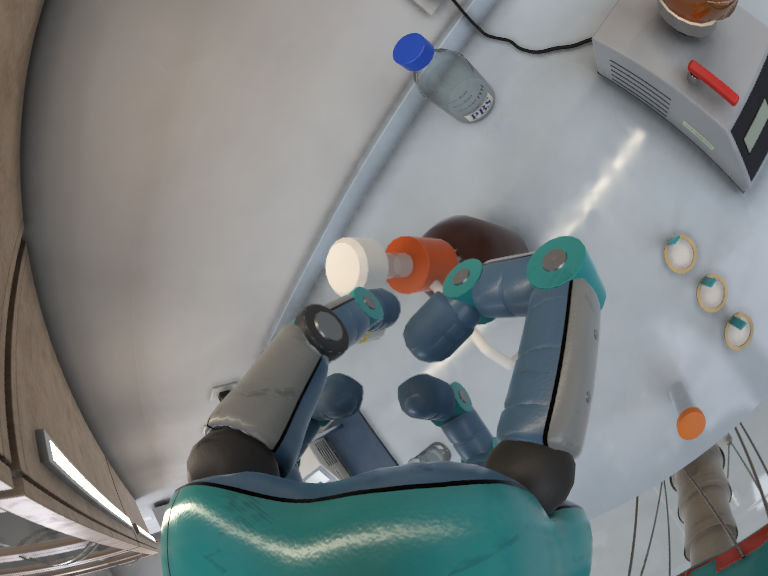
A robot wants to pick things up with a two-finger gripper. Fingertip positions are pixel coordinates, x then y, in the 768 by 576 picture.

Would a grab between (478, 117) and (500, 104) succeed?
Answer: No

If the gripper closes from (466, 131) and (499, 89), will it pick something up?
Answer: Yes

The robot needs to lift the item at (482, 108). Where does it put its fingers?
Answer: [[470, 132], [501, 92]]

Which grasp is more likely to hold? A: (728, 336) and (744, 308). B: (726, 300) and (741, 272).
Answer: A

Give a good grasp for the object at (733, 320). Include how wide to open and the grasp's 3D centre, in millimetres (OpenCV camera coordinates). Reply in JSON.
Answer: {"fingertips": [[733, 334], [737, 308]], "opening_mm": 32, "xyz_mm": [435, 41, 222]}

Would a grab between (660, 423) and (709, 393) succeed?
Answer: Yes

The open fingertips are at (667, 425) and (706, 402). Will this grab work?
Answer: Yes

